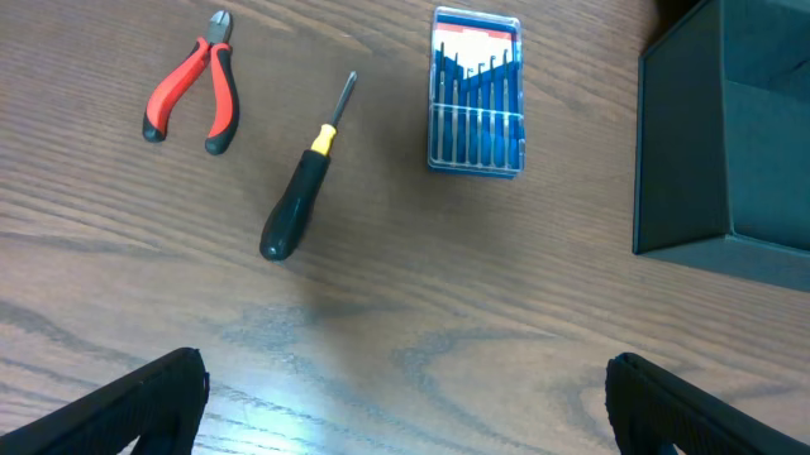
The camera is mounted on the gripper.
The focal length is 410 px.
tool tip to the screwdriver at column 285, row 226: 7.3 inches.
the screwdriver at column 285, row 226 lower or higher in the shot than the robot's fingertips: Higher.
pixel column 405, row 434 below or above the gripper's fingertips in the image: Below.
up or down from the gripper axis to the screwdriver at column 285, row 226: Down.
